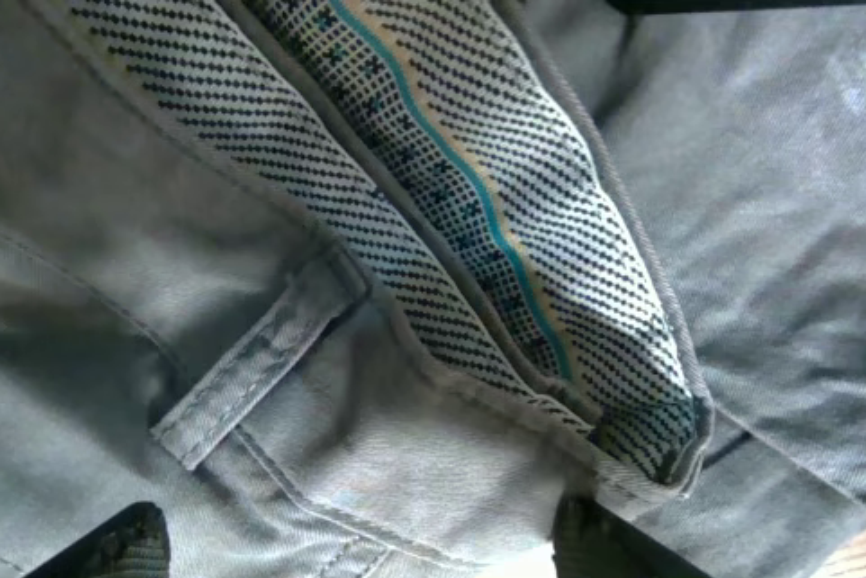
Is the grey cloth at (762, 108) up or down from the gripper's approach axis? Up
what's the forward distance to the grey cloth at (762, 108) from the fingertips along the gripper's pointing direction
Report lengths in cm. 5.5 centimeters
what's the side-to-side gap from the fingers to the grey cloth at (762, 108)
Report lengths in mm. Right 82 millimeters
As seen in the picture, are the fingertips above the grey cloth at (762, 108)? No
